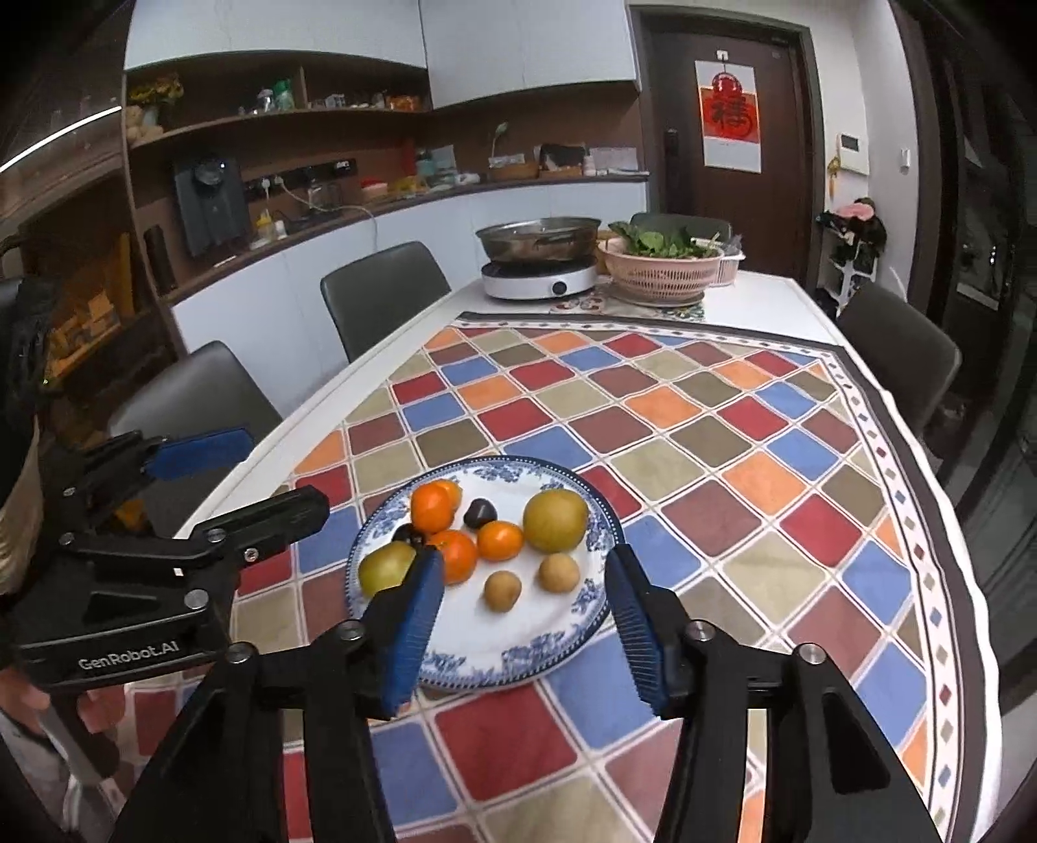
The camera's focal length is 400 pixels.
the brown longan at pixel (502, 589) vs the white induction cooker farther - the white induction cooker
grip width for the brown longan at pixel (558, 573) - 29 mm
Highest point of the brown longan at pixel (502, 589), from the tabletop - 26 mm
